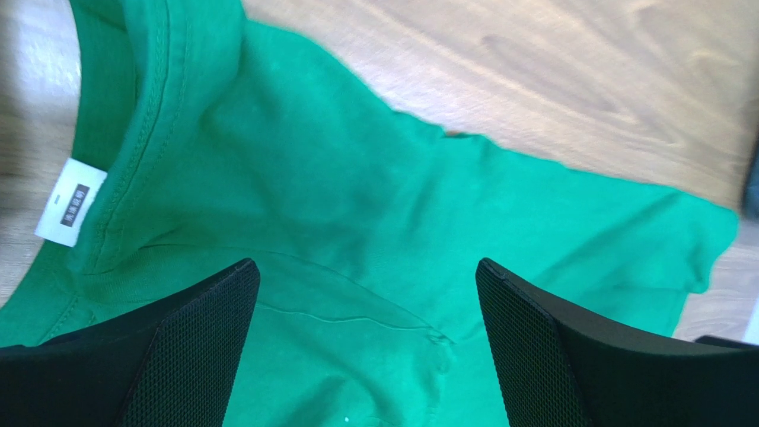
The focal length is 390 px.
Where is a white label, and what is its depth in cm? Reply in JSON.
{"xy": [69, 200], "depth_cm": 14.3}
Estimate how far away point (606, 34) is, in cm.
27.6
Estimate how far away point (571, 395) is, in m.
0.076
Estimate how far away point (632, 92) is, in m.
0.308
